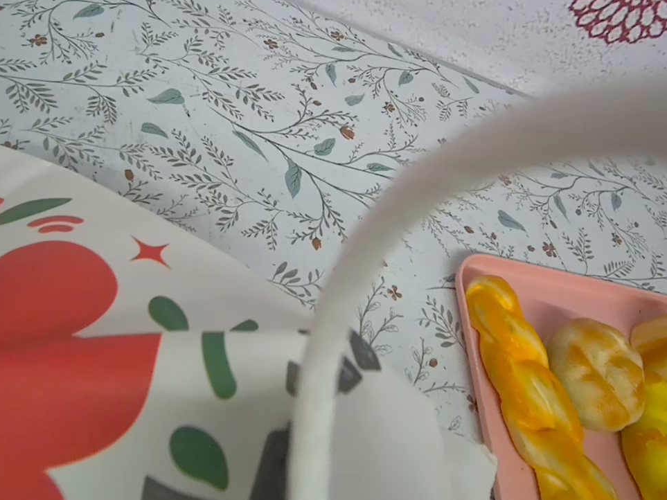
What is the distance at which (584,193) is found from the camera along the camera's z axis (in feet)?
1.835

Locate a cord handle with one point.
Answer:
(321, 354)

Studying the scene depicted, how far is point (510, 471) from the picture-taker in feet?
1.151

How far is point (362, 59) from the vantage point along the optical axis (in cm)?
52.3

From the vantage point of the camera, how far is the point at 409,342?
371 mm

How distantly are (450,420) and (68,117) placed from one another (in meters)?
0.357

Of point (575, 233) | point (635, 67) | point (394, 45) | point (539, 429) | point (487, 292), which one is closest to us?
point (539, 429)

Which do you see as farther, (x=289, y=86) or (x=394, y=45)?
(x=394, y=45)

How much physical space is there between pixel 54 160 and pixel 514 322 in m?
0.362

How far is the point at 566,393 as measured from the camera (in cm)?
37.1

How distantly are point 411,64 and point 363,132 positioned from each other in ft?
0.487

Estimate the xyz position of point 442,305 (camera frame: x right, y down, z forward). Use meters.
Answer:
(0.088, 0.041, 0.402)

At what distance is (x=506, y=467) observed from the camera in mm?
350

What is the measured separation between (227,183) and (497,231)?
0.267 metres

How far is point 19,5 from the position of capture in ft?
1.224

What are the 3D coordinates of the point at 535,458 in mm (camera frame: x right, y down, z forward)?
(135, 130, 348)

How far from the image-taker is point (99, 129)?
1.144 feet

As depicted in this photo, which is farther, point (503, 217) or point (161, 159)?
point (503, 217)
